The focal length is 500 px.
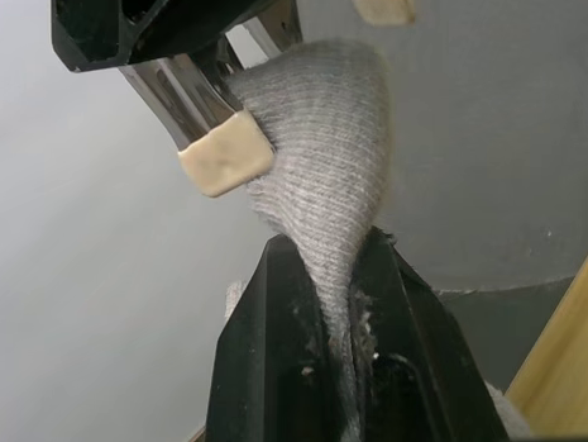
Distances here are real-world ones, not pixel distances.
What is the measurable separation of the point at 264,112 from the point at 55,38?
0.036 meters

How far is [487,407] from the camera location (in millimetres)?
63

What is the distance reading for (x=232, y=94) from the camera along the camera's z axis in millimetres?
89

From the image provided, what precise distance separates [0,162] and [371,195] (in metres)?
0.712

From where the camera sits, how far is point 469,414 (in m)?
0.061

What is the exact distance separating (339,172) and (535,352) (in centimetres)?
19.3

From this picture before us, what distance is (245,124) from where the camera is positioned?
85 mm

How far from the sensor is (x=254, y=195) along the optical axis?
0.296ft

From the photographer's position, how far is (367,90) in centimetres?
8.5

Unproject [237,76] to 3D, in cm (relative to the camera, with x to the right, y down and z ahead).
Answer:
(-1.0, -2.7, 9.3)

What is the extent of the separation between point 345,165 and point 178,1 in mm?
35

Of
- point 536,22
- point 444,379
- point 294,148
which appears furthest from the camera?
point 536,22

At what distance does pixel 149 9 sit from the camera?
6.9 cm

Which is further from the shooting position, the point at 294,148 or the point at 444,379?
the point at 294,148

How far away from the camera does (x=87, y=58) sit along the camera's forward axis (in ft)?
0.250

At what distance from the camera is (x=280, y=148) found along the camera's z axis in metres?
0.086

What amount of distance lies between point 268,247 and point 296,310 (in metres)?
0.019

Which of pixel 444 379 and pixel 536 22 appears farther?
pixel 536 22

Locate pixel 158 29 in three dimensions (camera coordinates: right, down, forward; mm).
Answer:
(-20, -28, 72)

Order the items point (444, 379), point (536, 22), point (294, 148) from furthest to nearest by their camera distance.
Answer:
1. point (536, 22)
2. point (294, 148)
3. point (444, 379)

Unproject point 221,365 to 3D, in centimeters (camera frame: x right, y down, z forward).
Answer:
(-1.0, 2.0, 7.0)

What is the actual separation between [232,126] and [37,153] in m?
0.693
